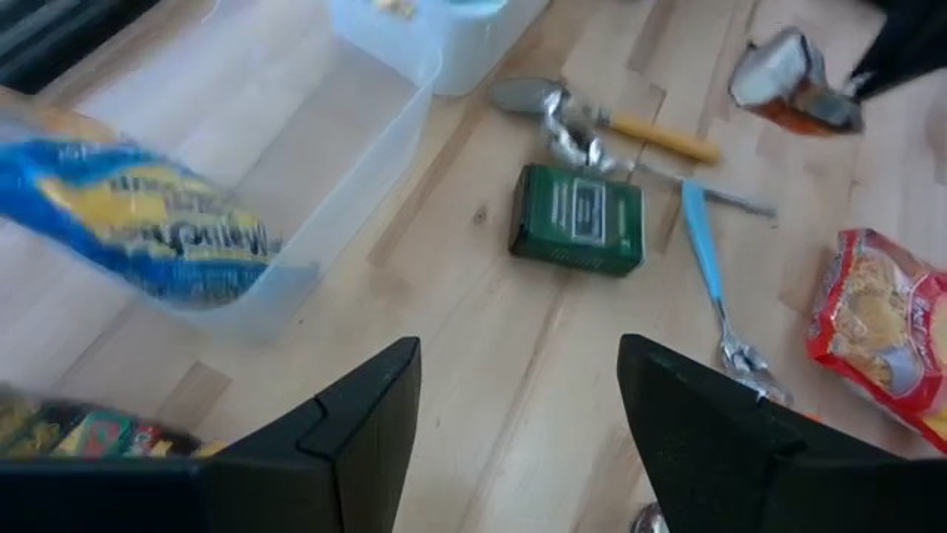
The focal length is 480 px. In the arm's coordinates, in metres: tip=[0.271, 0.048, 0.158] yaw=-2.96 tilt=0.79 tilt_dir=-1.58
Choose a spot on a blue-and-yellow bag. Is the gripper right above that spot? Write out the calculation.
Blue-and-yellow bag: pixel (141, 222)
Where the gripper would land: (439, 433)
Offset right in the image ≈ -0.129 m
Offset up in the image ≈ 0.066 m
Image right, in the arm's axes = (cos(yaw), sin(yaw)) = (cos(-2.96), sin(-2.96)) = (-0.984, -0.181)
Image up, in the arm's axes = (-sin(yaw), cos(yaw)) = (0.181, -0.984)
Move = offset right × image right + offset up × image up = -0.129 × (-0.984, -0.181) + 0.066 × (0.181, -0.984) = (0.139, -0.042) m
Goal = tip + move = (0.271, 0.048) + (0.139, -0.042) = (0.410, 0.006) m
Length of the move = √(0.139² + (-0.042)²) = 0.145 m
Lined up (within 0.02 m)? 0.145 ≥ 0.02, so no
